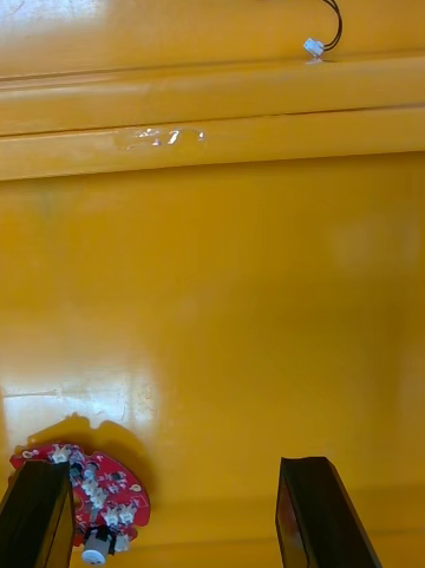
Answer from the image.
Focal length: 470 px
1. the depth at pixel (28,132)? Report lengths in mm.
Roughly 151mm.
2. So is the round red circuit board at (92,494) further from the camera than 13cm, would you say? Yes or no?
Yes.
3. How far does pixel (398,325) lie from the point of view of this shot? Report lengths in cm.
Roughly 26.9cm.
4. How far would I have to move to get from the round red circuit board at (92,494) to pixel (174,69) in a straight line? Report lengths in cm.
Roughly 24.6cm.
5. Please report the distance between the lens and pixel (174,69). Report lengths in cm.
Roughly 19.9cm.
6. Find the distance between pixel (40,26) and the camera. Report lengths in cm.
Roughly 19.4cm.
